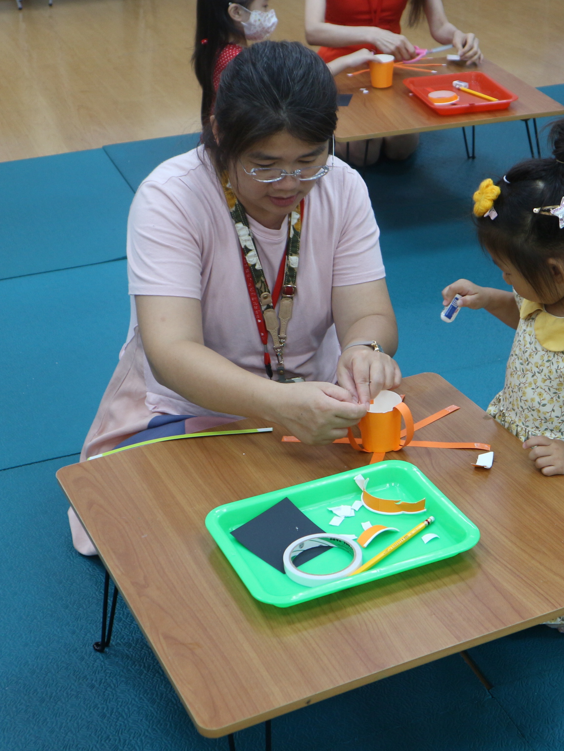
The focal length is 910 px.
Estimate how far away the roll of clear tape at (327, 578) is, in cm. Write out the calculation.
Edges: (284, 569), (361, 547)
Real size ≈ 11.2 cm
Size in pixels = √((361 − 284)² + (569 − 547)²) = 80 px
Depth = focal length × real size ÷ size in pixels = 910 × 11.2 ÷ 80 = 127.4 cm
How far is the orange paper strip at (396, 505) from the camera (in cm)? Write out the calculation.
Edges: (361, 500), (425, 509)
Real size ≈ 9.7 cm
Size in pixels = √((425 − 361)² + (509 − 500)²) = 65 px
Depth = focal length × real size ÷ size in pixels = 910 × 9.7 ÷ 65 = 135.8 cm
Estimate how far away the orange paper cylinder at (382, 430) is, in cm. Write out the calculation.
Edges: (379, 412), (379, 451)
Real size ≈ 6.5 cm
Size in pixels = 451 − 412 = 39 px
Depth = focal length × real size ÷ size in pixels = 910 × 6.5 ÷ 39 = 151.7 cm
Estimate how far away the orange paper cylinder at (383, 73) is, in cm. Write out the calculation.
Edges: (382, 53), (382, 88)
Real size ≈ 14.1 cm
Size in pixels = 88 − 53 = 35 px
Depth = focal length × real size ÷ size in pixels = 910 × 14.1 ÷ 35 = 366.6 cm
